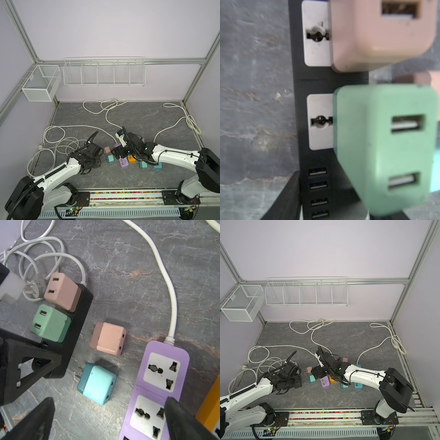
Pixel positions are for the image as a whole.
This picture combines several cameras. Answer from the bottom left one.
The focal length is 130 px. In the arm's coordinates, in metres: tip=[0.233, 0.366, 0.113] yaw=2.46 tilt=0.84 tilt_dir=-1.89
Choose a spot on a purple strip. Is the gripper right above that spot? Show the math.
Purple strip: at (152, 390)
Going straight down, the gripper lands at: (132, 389)
Gap right in the picture ≈ 0.027 m
Gap up in the picture ≈ 0.003 m
Picture right, in the arm's axes = (cos(yaw), sin(yaw)) = (cos(2.46), sin(2.46)) = (-0.777, 0.630)
Picture up, in the arm's axes = (-sin(yaw), cos(yaw)) = (-0.630, -0.777)
Move = gap right * picture right + gap up * picture up = 0.027 * (-0.777, 0.630) + 0.003 * (-0.630, -0.777) = (-0.023, 0.015) m
Target = tip + move = (0.233, 0.366) + (-0.023, 0.015) = (0.210, 0.381) m
Length of the move = sqrt((-0.023)^2 + 0.015^2) = 0.027 m
Lined up (within 0.02 m)? 0.027 >= 0.02, so no
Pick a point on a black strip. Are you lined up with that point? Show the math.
Black strip: at (79, 331)
Going straight down, the gripper lands at: (132, 389)
Gap right in the picture ≈ -0.085 m
Gap up in the picture ≈ 0.086 m
Picture right, in the arm's axes = (cos(yaw), sin(yaw)) = (cos(2.46), sin(2.46)) = (-0.777, 0.630)
Picture up, in the arm's axes = (-sin(yaw), cos(yaw)) = (-0.630, -0.777)
Move = gap right * picture right + gap up * picture up = -0.085 * (-0.777, 0.630) + 0.086 * (-0.630, -0.777) = (0.012, -0.120) m
Target = tip + move = (0.233, 0.366) + (0.012, -0.120) = (0.245, 0.246) m
Length of the move = sqrt(0.012^2 + (-0.120)^2) = 0.121 m
Lined up (within 0.02 m)? 0.121 >= 0.02, so no
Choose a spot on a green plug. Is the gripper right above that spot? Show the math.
Green plug: at (50, 323)
Going straight down, the gripper lands at: (132, 389)
Gap right in the picture ≈ -0.094 m
Gap up in the picture ≈ 0.081 m
Picture right, in the arm's axes = (cos(yaw), sin(yaw)) = (cos(2.46), sin(2.46)) = (-0.777, 0.630)
Picture up, in the arm's axes = (-sin(yaw), cos(yaw)) = (-0.630, -0.777)
Move = gap right * picture right + gap up * picture up = -0.094 * (-0.777, 0.630) + 0.081 * (-0.630, -0.777) = (0.022, -0.122) m
Target = tip + move = (0.233, 0.366) + (0.022, -0.122) = (0.255, 0.244) m
Length of the move = sqrt(0.022^2 + (-0.122)^2) = 0.124 m
Lined up (within 0.02 m)? 0.124 >= 0.02, so no
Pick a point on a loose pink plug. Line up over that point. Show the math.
Loose pink plug: at (109, 338)
Going straight down, the gripper lands at: (132, 389)
Gap right in the picture ≈ -0.027 m
Gap up in the picture ≈ 0.066 m
Picture right, in the arm's axes = (cos(yaw), sin(yaw)) = (cos(2.46), sin(2.46)) = (-0.777, 0.630)
Picture up, in the arm's axes = (-sin(yaw), cos(yaw)) = (-0.630, -0.777)
Move = gap right * picture right + gap up * picture up = -0.027 * (-0.777, 0.630) + 0.066 * (-0.630, -0.777) = (-0.021, -0.068) m
Target = tip + move = (0.233, 0.366) + (-0.021, -0.068) = (0.212, 0.298) m
Length of the move = sqrt((-0.021)^2 + (-0.068)^2) = 0.071 m
Lined up already (within 0.02 m)? 0.071 >= 0.02, so no
